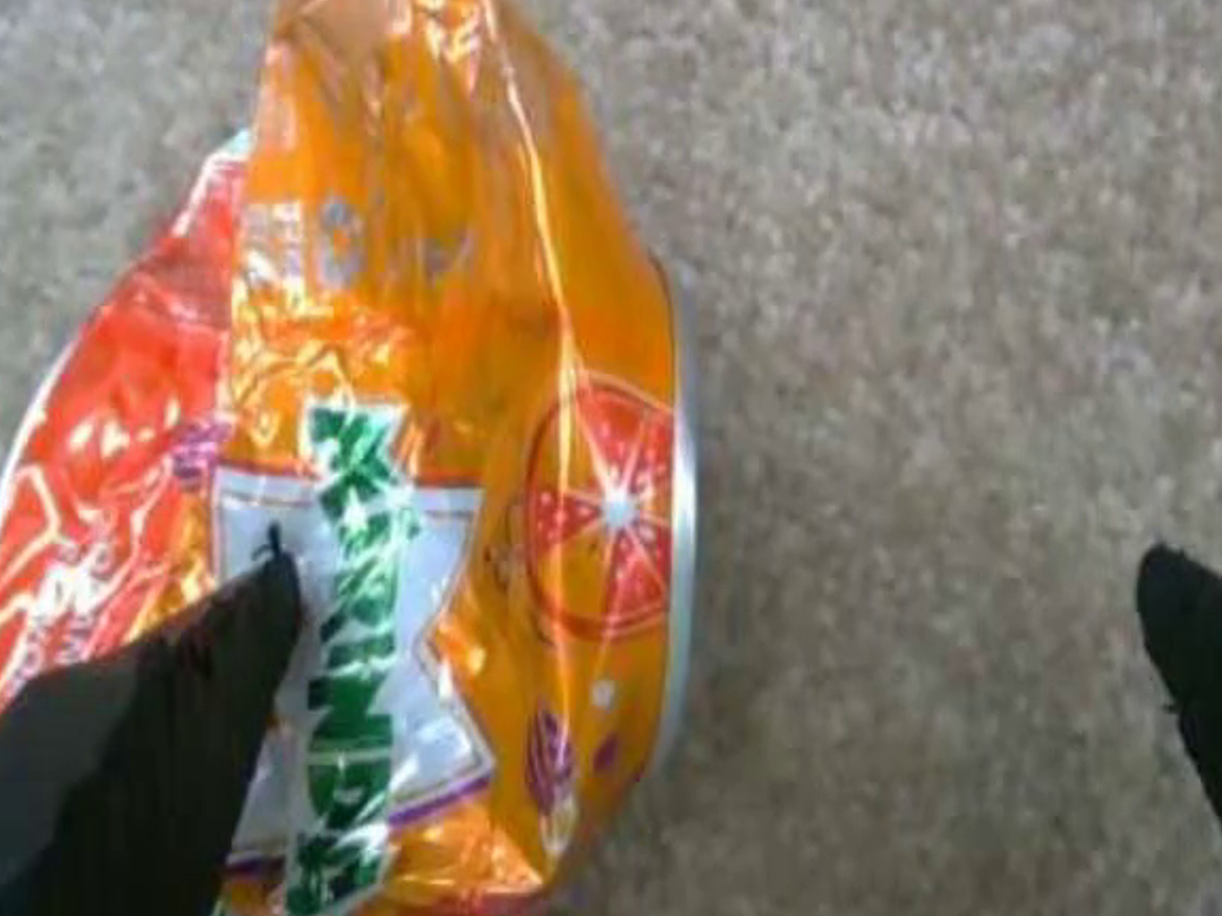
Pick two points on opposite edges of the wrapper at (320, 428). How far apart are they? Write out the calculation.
True span: about 8.2 cm
Opposite edges: (104, 303), (687, 640)
Apparent span = sqrt((687 - 104)^2 + (640 - 303)^2) = 673 px
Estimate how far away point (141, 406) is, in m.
0.126
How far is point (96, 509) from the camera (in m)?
0.125
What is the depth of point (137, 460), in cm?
12.5
